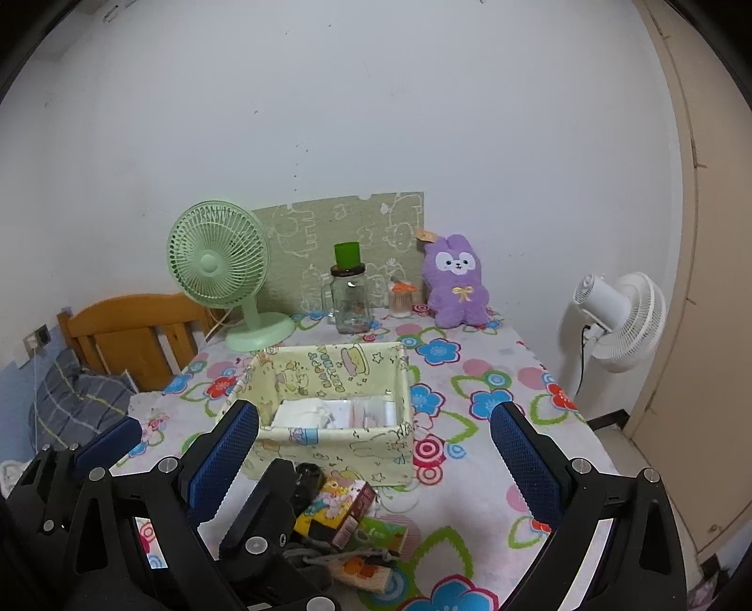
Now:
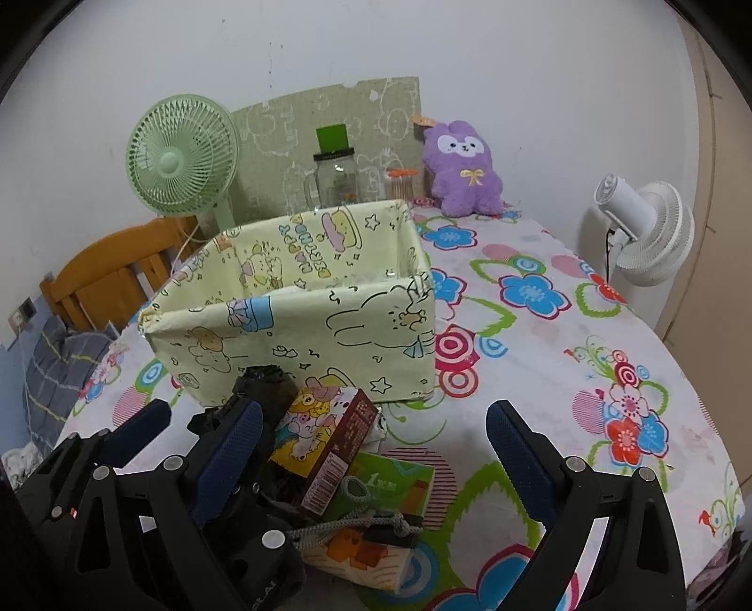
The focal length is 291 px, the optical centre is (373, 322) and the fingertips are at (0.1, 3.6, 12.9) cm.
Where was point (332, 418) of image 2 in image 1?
[350, 497]
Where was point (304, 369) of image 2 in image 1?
[331, 466]
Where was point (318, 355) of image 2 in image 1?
[342, 459]
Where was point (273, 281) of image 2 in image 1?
[300, 390]
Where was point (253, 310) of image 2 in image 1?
[306, 436]
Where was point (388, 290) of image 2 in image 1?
[386, 432]
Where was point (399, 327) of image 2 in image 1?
[391, 449]
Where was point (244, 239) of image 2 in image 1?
[280, 357]
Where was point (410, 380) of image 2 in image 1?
[396, 475]
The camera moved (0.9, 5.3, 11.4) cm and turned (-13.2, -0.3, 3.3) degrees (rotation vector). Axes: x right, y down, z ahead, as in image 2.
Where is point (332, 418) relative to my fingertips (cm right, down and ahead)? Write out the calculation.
In image 1: (350, 497)
Lens distortion: large, but it mostly cancels out here
Corrected for the turn = (350, 497) rotated by (13.2, 0.3, -3.3) degrees = (361, 416)
Parallax in x = 361 - 332 = 29 px
Pixels from centre = 361 - 373 = -12 px
Depth = (focal length * move right - pixels from centre * move ahead) / parallax = (291 * 0.9 - (-12) * 11.4) / 29 = (261.9 - (-136.8)) / 29 = 398.7 / 29 = 13.7 cm
Right of the camera ~ -2.0 cm
Down from the camera ~ 4.8 cm
From the fingertips = (right, down, depth) - fingertips = (-2.0, 4.8, 13.7) - (0.1, 3.6, 12.9) = (-2.1, 1.2, 0.8) cm
Between the fingers? maybe
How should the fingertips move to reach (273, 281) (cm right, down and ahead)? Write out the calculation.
In image 1: (300, 390)
Lens distortion: too large to triangulate
Depth by eye ~ 29.9 cm
Right of the camera ~ -10.8 cm
Down from the camera ~ -4.4 cm
From the fingertips = (right, down, depth) - fingertips = (-10.8, -4.4, 29.9) - (0.1, 3.6, 12.9) = (-10.9, -8.0, 17.0) cm
Between the fingers? no
